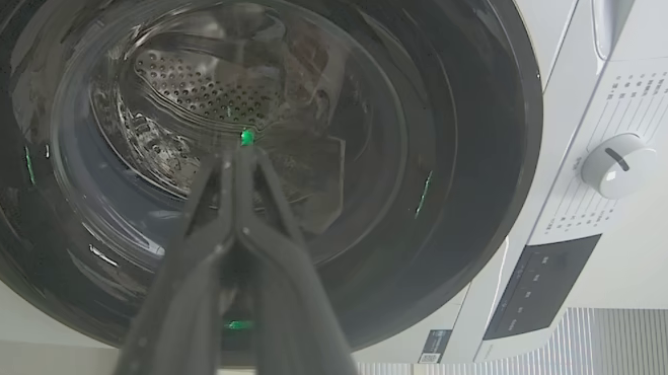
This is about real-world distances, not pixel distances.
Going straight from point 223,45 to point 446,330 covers 41.7 centimetres.
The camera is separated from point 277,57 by 41.7 centimetres.
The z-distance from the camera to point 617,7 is 39.2 centimetres.
